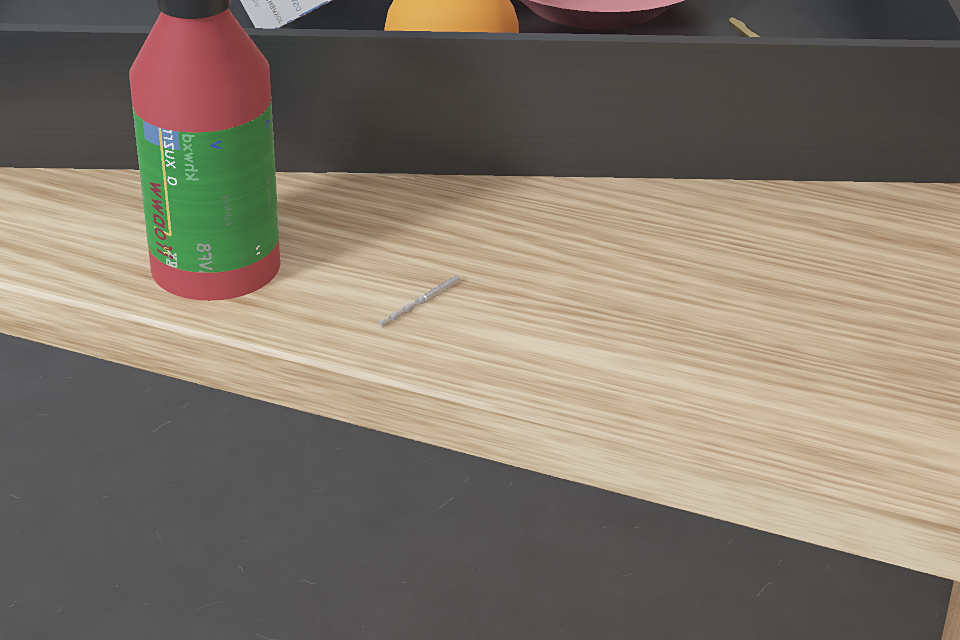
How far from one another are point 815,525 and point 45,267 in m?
0.364

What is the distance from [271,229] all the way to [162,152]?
65mm

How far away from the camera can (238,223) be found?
2.384 ft

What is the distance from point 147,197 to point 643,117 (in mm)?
249

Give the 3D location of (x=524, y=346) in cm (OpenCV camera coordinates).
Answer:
(1.9, 1.1, 72.1)

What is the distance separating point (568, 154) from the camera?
835 millimetres

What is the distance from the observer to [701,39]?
803mm

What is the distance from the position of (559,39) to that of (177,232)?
209 millimetres

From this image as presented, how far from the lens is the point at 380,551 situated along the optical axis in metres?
1.562

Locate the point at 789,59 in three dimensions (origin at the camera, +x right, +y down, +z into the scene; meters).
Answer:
(0.149, -0.126, 0.805)

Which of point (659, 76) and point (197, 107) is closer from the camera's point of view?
point (197, 107)

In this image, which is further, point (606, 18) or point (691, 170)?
point (606, 18)

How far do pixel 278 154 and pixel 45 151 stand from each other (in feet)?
0.381

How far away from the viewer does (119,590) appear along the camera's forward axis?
151.3 centimetres

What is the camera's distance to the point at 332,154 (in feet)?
2.737

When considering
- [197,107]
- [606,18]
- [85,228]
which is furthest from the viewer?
[606,18]

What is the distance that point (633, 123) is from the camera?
825 mm

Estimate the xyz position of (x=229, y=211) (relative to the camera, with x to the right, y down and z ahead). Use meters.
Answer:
(-0.108, -0.047, 0.721)

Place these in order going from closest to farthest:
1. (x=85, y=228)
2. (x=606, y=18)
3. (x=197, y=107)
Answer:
(x=197, y=107) < (x=85, y=228) < (x=606, y=18)

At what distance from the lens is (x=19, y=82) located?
2.661 feet

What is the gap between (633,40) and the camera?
2.627 feet

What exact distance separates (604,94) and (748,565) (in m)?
0.837

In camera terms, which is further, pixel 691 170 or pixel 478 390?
pixel 691 170
